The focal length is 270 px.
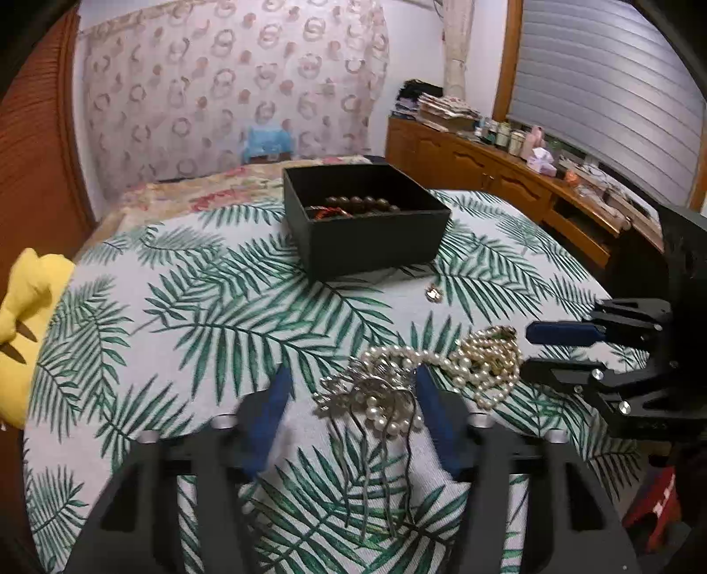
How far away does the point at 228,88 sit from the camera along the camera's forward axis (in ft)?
4.26

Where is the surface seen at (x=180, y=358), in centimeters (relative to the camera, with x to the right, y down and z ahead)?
(-11.9, 4.0, 15.7)

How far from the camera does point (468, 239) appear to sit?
30.2 centimetres

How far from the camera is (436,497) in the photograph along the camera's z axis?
0.11 metres

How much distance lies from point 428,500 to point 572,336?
0.449ft

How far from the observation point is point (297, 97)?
155.1 centimetres

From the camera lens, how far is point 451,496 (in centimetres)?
11.4

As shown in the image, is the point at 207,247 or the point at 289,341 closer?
the point at 289,341

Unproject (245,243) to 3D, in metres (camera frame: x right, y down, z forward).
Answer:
(-0.109, -0.058, 0.255)

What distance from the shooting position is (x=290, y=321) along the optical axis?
0.19 m

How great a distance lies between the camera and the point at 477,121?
4.781 ft

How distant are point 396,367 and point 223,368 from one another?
0.11 m

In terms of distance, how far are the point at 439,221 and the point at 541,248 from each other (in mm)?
221

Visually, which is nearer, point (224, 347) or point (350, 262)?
point (224, 347)

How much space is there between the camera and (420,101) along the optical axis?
58.03 inches

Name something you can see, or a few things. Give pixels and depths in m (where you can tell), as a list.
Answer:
- silver pearl hair comb (376, 397): 0.147 m
- wooden sideboard (507, 176): 1.139 m
- yellow soft toy (26, 326)
- black box (376, 240): 0.213 m

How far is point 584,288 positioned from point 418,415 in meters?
0.31

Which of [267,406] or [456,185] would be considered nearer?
[267,406]
